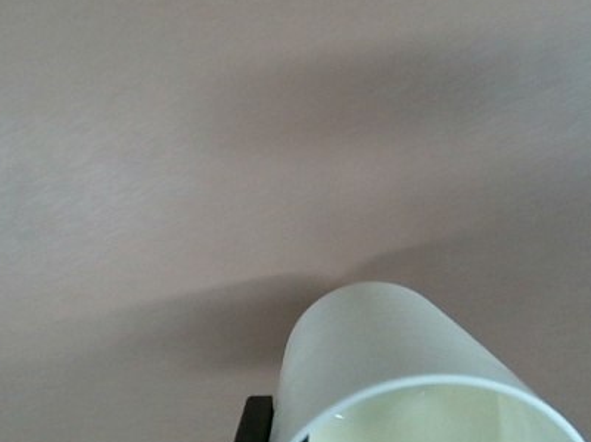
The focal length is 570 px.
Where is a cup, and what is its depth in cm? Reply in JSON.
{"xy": [410, 419], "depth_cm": 20.2}
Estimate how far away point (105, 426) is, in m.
0.229
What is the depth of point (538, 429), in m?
0.144
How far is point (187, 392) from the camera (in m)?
0.229
